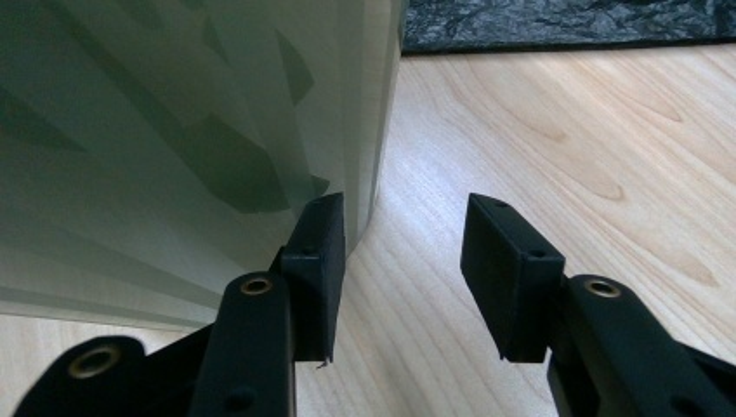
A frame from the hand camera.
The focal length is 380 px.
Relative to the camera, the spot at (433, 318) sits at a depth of 0.165 m.
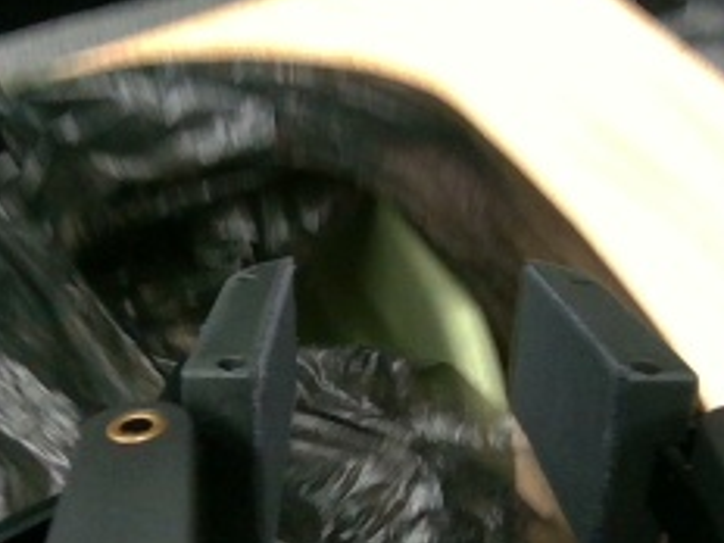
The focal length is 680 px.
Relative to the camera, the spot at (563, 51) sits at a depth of 0.493 m.
